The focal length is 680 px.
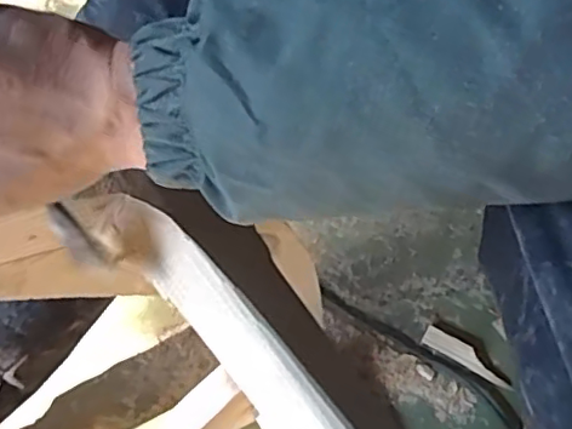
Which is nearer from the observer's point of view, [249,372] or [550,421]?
[550,421]

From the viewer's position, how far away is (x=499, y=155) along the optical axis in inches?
9.18

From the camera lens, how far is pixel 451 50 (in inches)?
8.71

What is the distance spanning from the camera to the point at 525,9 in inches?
8.45

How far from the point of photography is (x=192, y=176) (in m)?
0.284

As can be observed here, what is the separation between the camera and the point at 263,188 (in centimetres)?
25.6

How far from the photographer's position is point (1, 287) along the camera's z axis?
0.392 metres

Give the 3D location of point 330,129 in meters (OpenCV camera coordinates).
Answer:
(0.015, -0.030, 0.238)

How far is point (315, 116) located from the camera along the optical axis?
9.38 inches

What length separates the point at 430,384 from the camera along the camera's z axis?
793 millimetres

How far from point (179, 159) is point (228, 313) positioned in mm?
102

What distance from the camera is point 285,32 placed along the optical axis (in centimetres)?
23.8

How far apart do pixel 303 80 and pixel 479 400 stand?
63.9cm

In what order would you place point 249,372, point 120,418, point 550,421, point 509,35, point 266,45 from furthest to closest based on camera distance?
point 120,418
point 249,372
point 550,421
point 266,45
point 509,35

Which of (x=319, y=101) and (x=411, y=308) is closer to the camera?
(x=319, y=101)

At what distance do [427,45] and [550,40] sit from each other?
3.8 cm

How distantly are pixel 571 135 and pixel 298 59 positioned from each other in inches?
3.71

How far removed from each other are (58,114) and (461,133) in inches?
6.47

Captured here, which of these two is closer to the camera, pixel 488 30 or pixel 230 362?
pixel 488 30

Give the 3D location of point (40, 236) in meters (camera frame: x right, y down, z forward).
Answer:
(-0.137, 0.012, 0.376)

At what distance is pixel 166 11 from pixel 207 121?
206 millimetres

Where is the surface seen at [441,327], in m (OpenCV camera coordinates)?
(0.188, 0.137, 0.824)

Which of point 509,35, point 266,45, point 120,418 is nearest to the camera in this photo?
point 509,35
